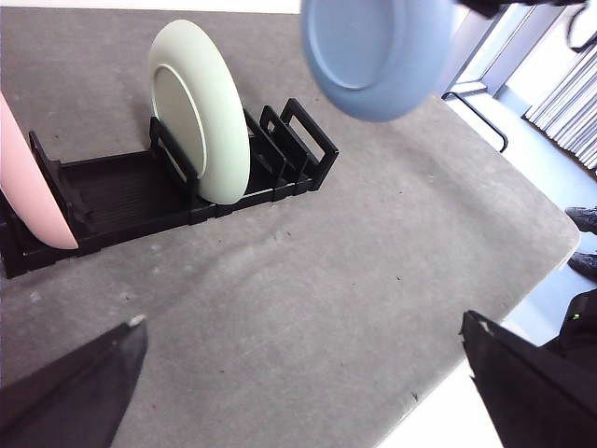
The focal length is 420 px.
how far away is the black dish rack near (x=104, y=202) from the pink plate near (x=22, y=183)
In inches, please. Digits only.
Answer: 7.2
